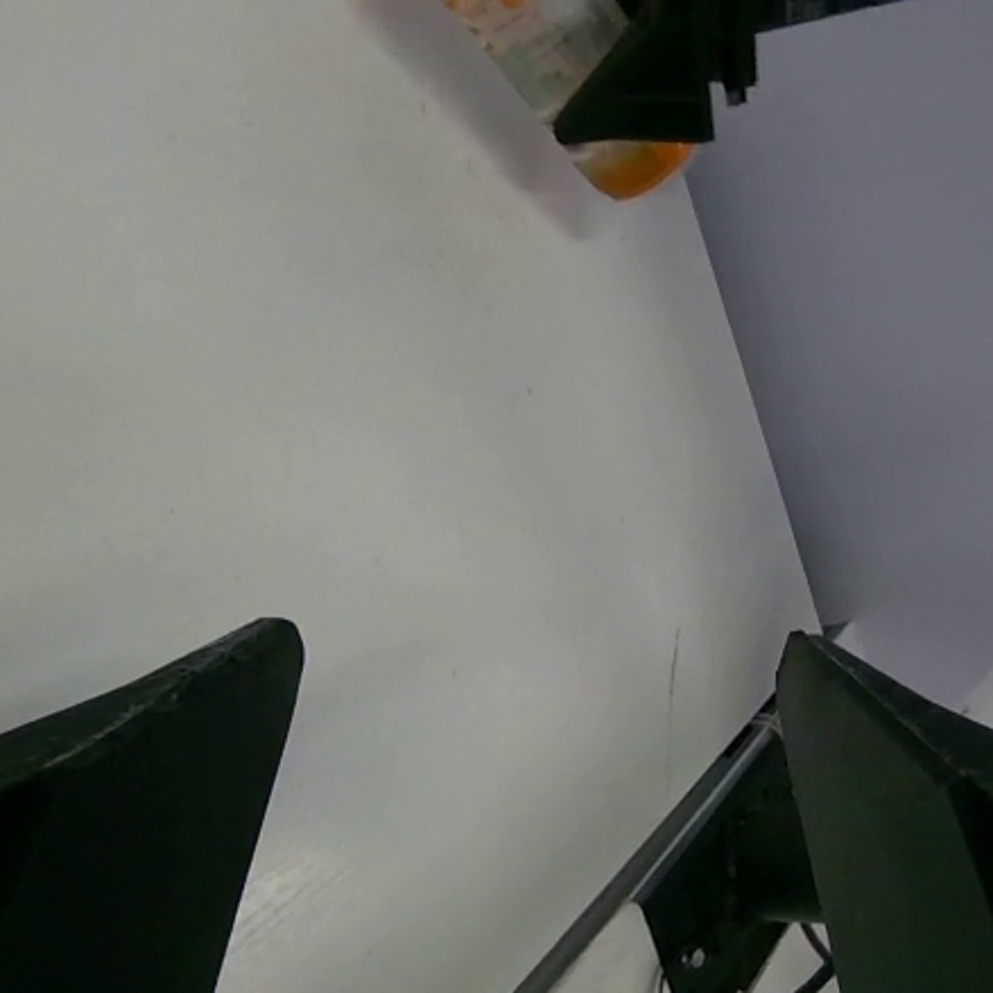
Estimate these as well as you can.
### Robot, how far forward along the gripper's pointing direction is the bottle from your fingertips, in inches?
Approximately 15.2 inches

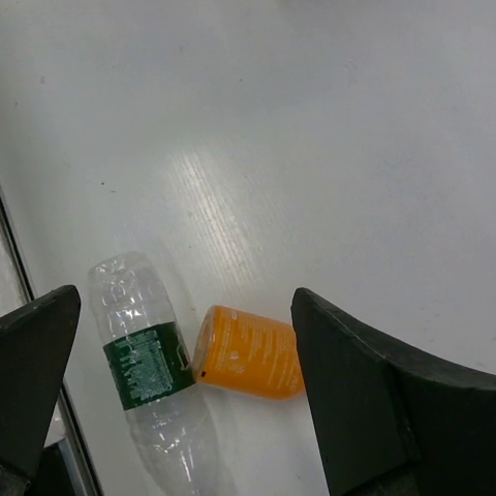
### Robot, how far forward along the gripper's pointing direction is the bottle at (167,415) from your fingertips, in inches?
Approximately 0.7 inches

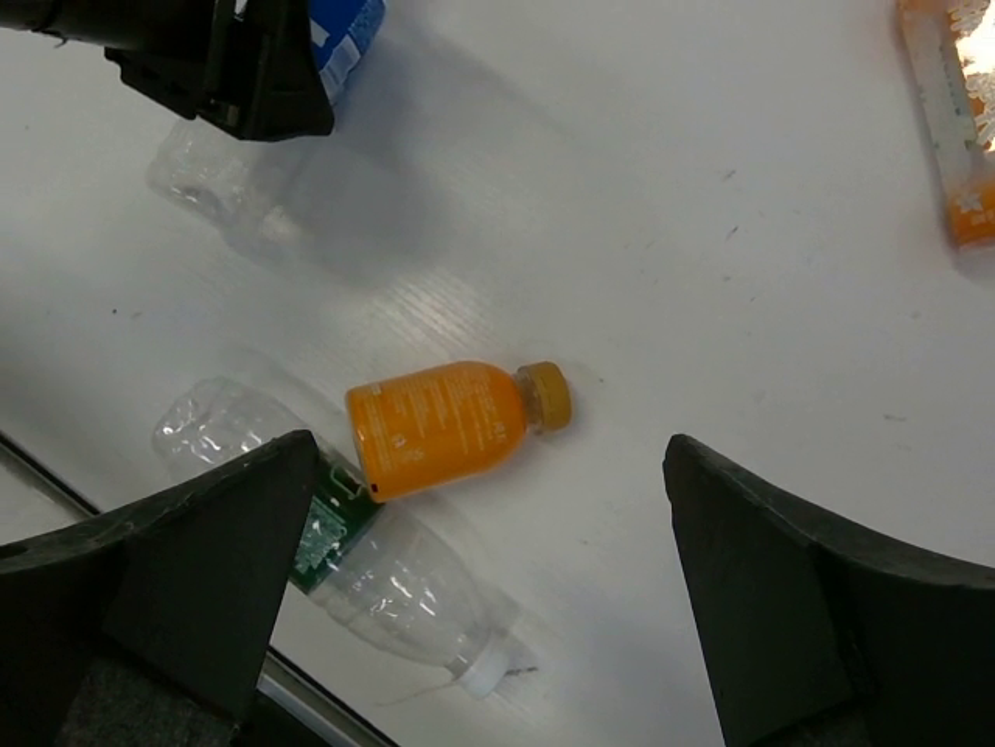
### Robot, how far forward along the gripper's pointing direction is the orange bottle from your fingertips, in inches?
Approximately 3.7 inches

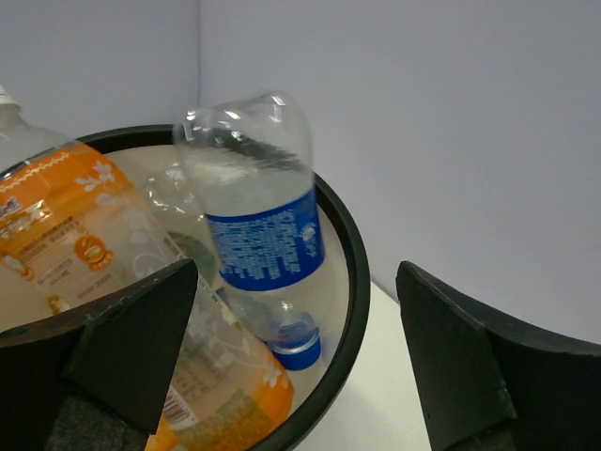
### Robot, how far forward along the gripper's pointing direction is the small white cap from your fingertips, in inches?
Approximately 2.2 inches

